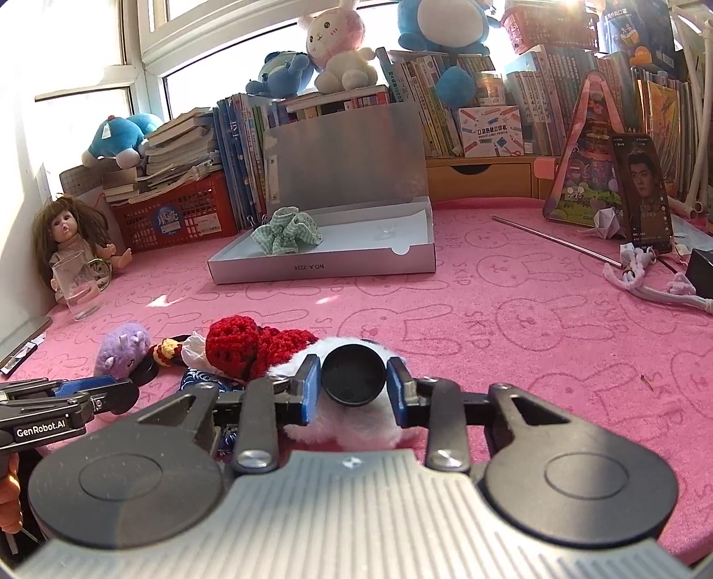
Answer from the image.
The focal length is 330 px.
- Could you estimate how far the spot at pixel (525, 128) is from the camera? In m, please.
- 0.508 m.
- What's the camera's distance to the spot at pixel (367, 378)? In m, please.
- 0.146 m.
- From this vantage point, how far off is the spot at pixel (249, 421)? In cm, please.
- 7.0 cm.
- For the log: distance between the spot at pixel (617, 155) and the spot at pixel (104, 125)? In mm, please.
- 1001 mm.
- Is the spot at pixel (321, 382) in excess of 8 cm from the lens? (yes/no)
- Yes.
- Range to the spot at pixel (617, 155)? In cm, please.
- 31.1 cm.
